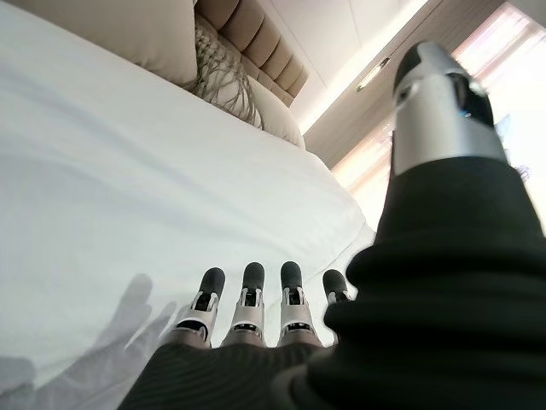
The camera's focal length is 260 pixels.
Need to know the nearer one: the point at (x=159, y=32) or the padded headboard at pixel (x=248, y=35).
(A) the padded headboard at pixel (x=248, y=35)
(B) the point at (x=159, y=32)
B
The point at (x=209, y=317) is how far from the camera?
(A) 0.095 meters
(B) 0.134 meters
A
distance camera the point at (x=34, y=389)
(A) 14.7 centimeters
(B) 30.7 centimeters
A
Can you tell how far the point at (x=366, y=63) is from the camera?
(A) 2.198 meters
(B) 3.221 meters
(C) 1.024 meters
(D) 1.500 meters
A
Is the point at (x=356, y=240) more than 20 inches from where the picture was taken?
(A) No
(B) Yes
B
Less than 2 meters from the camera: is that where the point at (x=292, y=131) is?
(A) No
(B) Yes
B
